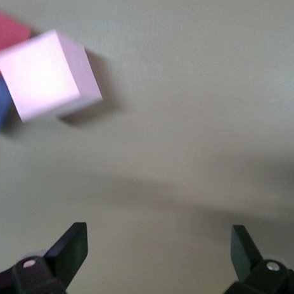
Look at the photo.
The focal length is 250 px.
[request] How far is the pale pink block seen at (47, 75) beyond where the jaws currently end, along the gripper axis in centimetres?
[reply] 7.0 cm.
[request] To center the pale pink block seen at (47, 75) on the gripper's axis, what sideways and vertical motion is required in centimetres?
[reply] Left by 10.6 cm and up by 12.0 cm.
